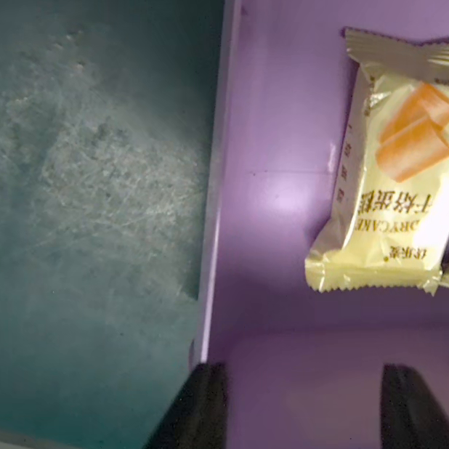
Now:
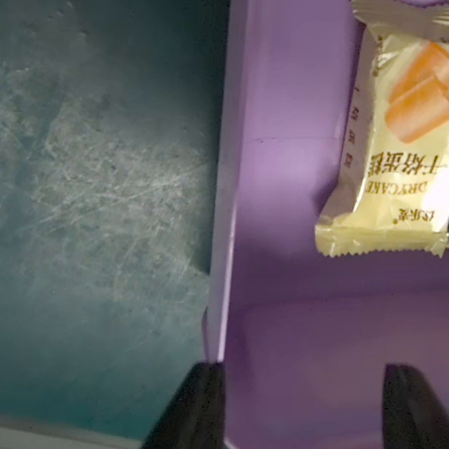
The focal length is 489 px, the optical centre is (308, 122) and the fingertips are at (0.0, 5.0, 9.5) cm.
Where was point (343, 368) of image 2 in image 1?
[331, 404]
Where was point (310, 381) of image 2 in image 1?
[297, 417]
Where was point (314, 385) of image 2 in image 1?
[301, 421]
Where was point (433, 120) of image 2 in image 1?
[425, 160]
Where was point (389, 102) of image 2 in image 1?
[380, 142]
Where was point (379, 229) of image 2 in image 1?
[369, 265]
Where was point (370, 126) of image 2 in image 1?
[361, 164]
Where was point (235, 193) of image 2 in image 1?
[225, 224]
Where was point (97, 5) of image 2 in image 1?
[95, 38]
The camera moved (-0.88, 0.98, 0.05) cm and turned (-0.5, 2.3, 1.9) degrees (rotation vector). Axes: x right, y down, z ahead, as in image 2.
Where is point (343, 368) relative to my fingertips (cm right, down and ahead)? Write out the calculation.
Same point in image 1: (331, 404)
Lens distortion: small
Without the rotation = (331, 404) rotated by (0.5, -2.3, -1.9) degrees = (320, 397)
Disparity in y = 397 - 368 = 29 px
Pixels from centre = 397 - 122 = 275 px
Depth = (focal length * move down - pixels from centre * move ahead) / disparity = (489 * 0.98 - 275 * 0.05) / 29 = (479.22 - 13.75) / 29 = 465.47 / 29 = 16.1 cm
Right of the camera: about 1.2 cm
Down from the camera: about 7.6 cm
Offset = (right, down, depth) - fingertips = (1.2, 7.6, 16.1) - (0.0, 5.0, 9.5) = (1.2, 2.6, 6.6) cm
Would closing now pinch that exact spot? no
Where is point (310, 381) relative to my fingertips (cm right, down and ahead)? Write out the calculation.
Same point in image 1: (297, 417)
Lens distortion: small
Without the rotation = (297, 417) rotated by (0.5, -2.3, -1.9) degrees = (287, 412)
Disparity in y = 412 - 381 = 31 px
Pixels from centre = 412 - 122 = 290 px
Depth = (focal length * move down - pixels from centre * move ahead) / disparity = (489 * 0.98 - 290 * 0.05) / 31 = (479.22 - 14.5) / 31 = 464.72 / 31 = 15.0 cm
Right of the camera: about 0.1 cm
Down from the camera: about 7.5 cm
Offset = (right, down, depth) - fingertips = (0.1, 7.5, 15.0) - (0.0, 5.0, 9.5) = (0.1, 2.5, 5.5) cm
Would closing now pinch that exact spot? no
